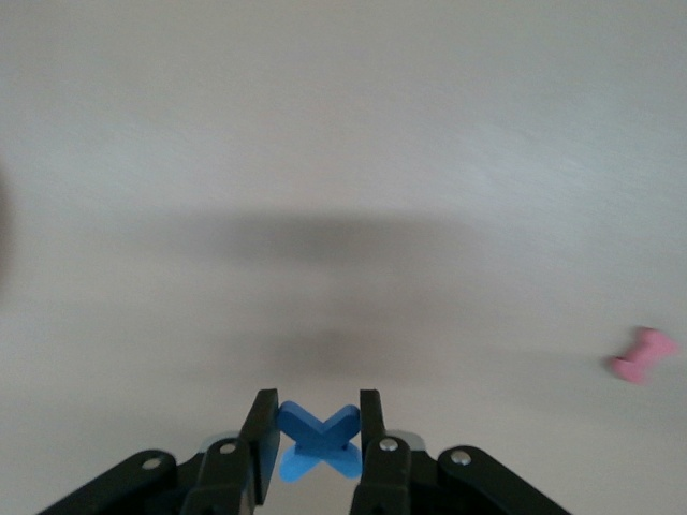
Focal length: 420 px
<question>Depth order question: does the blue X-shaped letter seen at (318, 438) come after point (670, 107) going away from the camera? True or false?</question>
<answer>False.</answer>
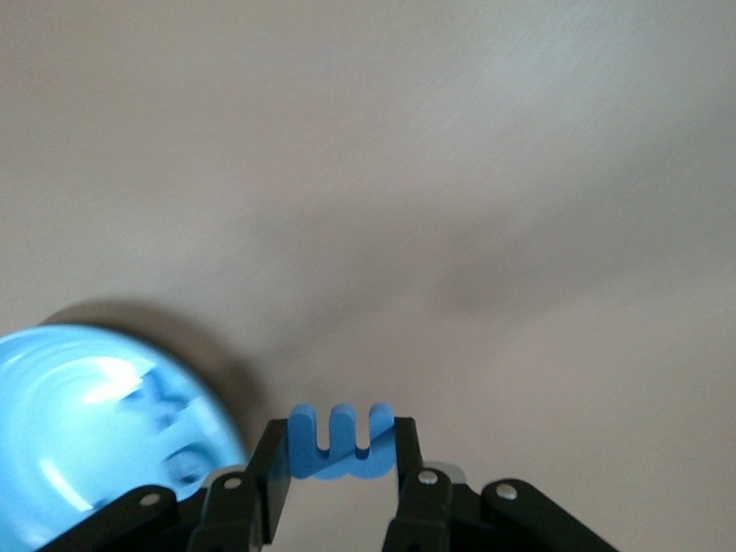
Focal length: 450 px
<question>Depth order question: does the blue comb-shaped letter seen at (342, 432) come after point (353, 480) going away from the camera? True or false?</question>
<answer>False.</answer>
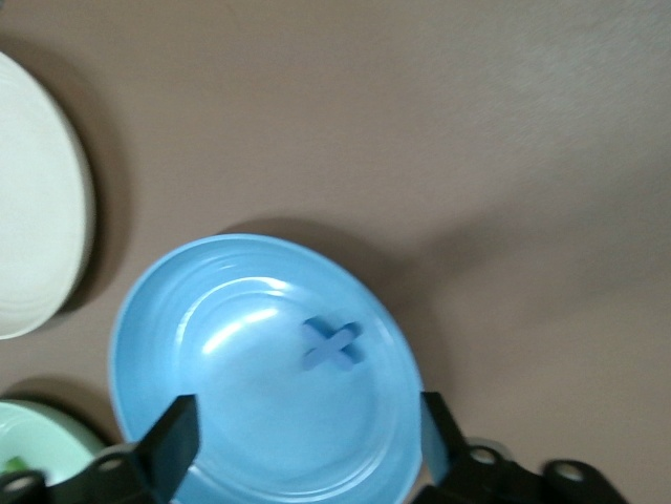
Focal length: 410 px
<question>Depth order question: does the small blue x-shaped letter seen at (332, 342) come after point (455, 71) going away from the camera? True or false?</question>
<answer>True.</answer>
